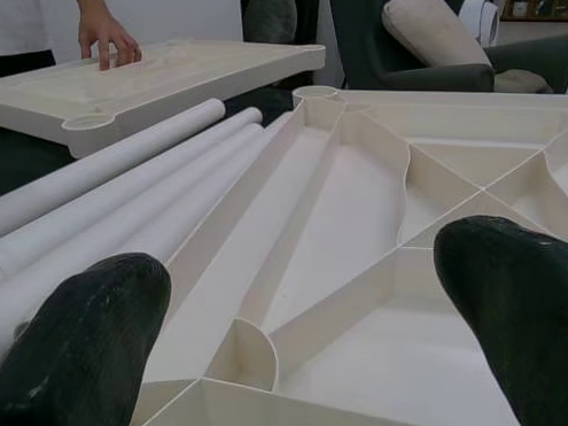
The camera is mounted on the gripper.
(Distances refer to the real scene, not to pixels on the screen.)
straight-line distance point 149,203 to point 68,137:
17.7 centimetres.
point 222,240 depth estimate:
23.7 centimetres.
camera depth of point 149,203:
25.6 centimetres.
depth margin point 68,137 over point 339,230:
13.5 centimetres.
point 222,240 distance from point 339,230:
6.2 centimetres.
point 86,186 depth:
30.5 centimetres.
spatial distance point 514,291 to point 152,320:
6.7 centimetres.
